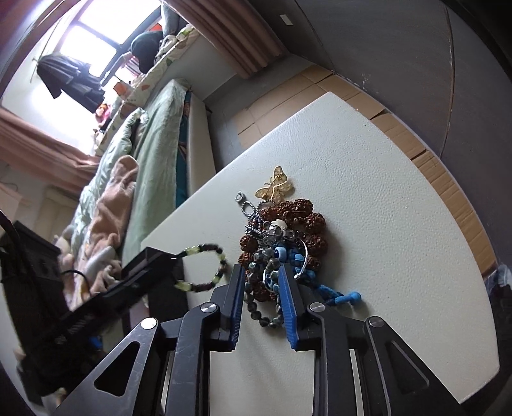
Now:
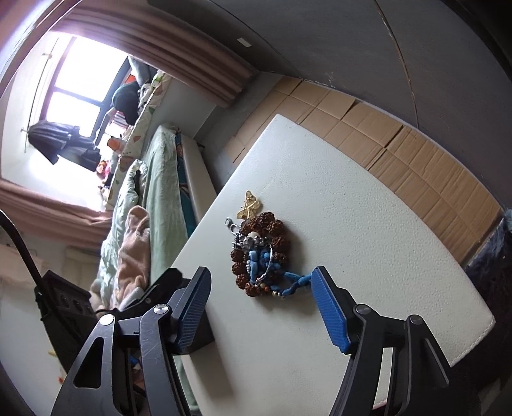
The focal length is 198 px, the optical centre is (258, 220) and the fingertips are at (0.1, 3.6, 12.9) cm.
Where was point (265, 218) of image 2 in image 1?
[304, 207]
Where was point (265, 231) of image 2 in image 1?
[299, 223]
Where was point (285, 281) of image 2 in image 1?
[315, 294]
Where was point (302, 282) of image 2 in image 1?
[339, 302]
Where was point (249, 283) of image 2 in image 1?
[263, 285]
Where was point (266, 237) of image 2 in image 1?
[297, 231]
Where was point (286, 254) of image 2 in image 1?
[320, 259]
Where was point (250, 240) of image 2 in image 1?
[277, 230]
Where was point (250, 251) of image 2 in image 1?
[278, 246]
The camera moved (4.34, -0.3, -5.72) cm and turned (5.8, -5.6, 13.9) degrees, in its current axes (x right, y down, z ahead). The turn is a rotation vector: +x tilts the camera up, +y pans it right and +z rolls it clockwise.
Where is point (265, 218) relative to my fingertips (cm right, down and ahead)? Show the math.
Match in image 1: (304, 207)
Lens distortion: small
Corrected for the turn = (304, 207) rotated by (-5.8, 5.6, -13.9) degrees = (322, 214)
Shift in x = 322 - 265 = 57 px
Pixels from centre = 322 - 258 = 64 px
Depth = (focal length · move right - pixels from centre · move ahead) / shift = (198 · 4.34 - 64 · (-5.72)) / 57 = (859.32 - (-366.08)) / 57 = 1225.4 / 57 = 21.5 cm
Right of the camera = (x - centre x) · depth / focal length = (265 - 258) · 21.5 / 198 = 0.8 cm
Down from the camera = (y - centre y) · depth / focal length = (218 - 220) · 21.5 / 198 = -0.2 cm
From the fingertips = (right, down, depth) - fingertips = (0.8, -0.2, 21.5) - (0.1, 3.6, 12.9) = (0.7, -3.8, 8.6) cm
If I closed now, would that point be between the fingertips? no
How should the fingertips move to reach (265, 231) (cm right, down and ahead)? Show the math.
Match in image 1: (299, 223)
Lens distortion: small
Corrected for the turn = (299, 223) rotated by (-5.8, 5.6, -13.9) degrees = (322, 231)
Shift in x = 322 - 265 = 57 px
Pixels from centre = 322 - 258 = 64 px
Depth = (focal length · move right - pixels from centre · move ahead) / shift = (198 · 4.34 - 64 · (-5.72)) / 57 = (859.32 - (-366.08)) / 57 = 1225.4 / 57 = 21.5 cm
Right of the camera = (x - centre x) · depth / focal length = (265 - 258) · 21.5 / 198 = 0.8 cm
Down from the camera = (y - centre y) · depth / focal length = (231 - 220) · 21.5 / 198 = 1.2 cm
From the fingertips = (right, down, depth) - fingertips = (0.8, 1.2, 21.5) - (0.1, 3.6, 12.9) = (0.7, -2.4, 8.6) cm
If I closed now, would that point be between the fingertips? no
